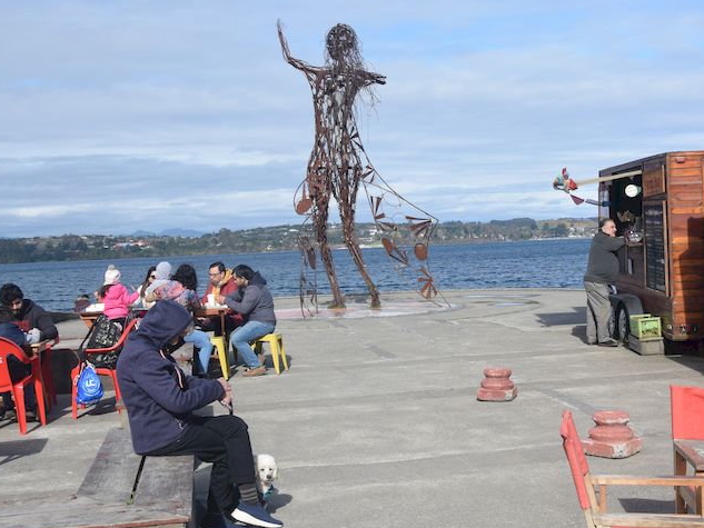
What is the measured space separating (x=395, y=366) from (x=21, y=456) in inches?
218

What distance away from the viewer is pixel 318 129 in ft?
64.6

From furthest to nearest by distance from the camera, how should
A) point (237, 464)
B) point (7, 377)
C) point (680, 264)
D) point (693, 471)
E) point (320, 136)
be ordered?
point (320, 136), point (680, 264), point (7, 377), point (237, 464), point (693, 471)

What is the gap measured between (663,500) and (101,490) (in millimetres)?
3648

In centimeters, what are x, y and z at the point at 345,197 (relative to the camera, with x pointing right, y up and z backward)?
(-14, 144, -2004)

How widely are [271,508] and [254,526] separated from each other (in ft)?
2.09

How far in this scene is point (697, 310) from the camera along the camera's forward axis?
40.2 feet

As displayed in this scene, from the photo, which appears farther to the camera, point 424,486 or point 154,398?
point 424,486

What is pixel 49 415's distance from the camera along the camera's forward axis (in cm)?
1066

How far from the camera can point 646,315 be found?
13.2m

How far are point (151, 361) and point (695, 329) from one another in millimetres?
8732

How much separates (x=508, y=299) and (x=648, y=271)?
34.0 ft

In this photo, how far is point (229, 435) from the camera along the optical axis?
6.00 m

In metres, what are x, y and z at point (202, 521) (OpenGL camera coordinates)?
(-0.93, -1.61, -5.88)

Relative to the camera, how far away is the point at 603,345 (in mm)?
14003

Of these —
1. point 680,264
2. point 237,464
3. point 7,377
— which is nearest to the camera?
point 237,464

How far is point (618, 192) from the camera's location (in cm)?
1611

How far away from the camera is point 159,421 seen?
230 inches

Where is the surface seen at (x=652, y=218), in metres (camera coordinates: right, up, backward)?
(4.32, 0.66, -13.15)

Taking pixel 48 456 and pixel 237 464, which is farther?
pixel 48 456

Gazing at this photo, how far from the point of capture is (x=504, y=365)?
12.4 meters

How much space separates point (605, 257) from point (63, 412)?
813cm

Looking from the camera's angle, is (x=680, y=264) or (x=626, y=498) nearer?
(x=626, y=498)
